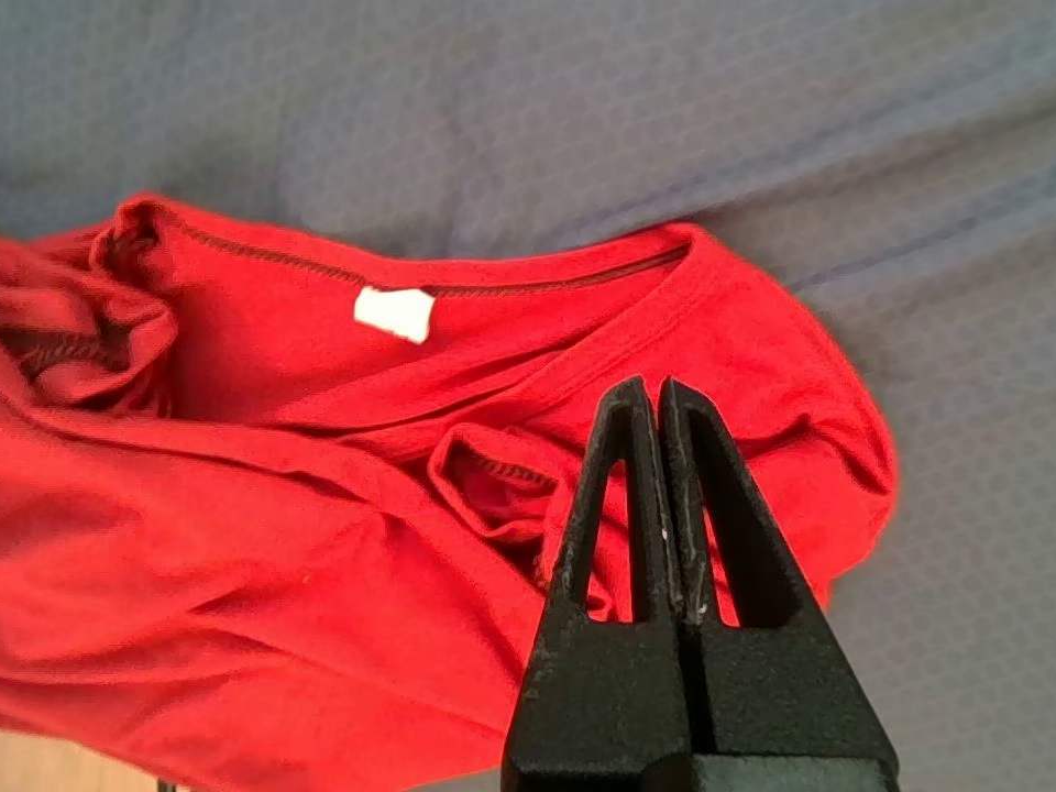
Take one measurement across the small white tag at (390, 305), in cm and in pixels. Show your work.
True size ≈ 2.5 cm
Endpoints: (359, 294), (428, 320)
Apparent size = √((428 − 359)² + (320 − 294)²) = 74 px
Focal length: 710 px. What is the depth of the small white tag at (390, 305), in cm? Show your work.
Distance = focal length × true size ÷ apparent size = 710 × 2.5 ÷ 74 = 24.0 cm
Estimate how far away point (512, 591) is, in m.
0.242
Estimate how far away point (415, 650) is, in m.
0.251
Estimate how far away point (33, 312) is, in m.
0.244
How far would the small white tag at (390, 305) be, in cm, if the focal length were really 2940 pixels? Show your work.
Distance = focal length × true size ÷ apparent size = 2940 × 2.5 ÷ 74 = 99.3 cm
